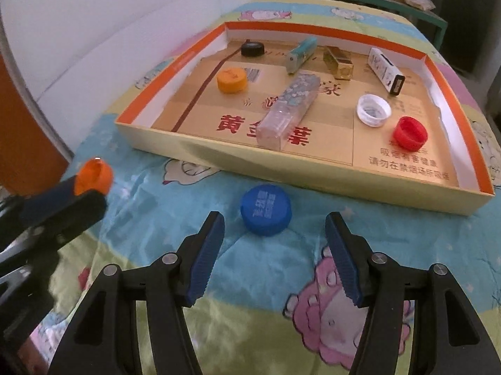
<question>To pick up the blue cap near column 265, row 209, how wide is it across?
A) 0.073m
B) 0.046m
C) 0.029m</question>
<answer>C)</answer>
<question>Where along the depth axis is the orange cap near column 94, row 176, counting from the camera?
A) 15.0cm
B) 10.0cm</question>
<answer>B)</answer>
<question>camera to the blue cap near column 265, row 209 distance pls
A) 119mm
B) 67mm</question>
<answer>A)</answer>
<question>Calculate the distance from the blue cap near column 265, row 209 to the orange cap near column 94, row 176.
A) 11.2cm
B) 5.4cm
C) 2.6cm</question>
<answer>A)</answer>
